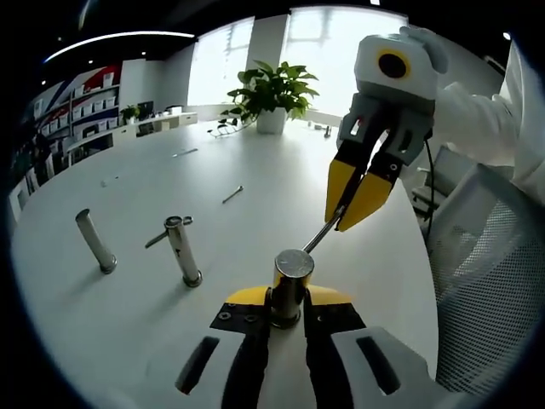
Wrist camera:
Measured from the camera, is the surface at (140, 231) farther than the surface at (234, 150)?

No

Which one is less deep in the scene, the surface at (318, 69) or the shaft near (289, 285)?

shaft near (289, 285)

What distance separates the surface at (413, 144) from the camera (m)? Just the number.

0.110

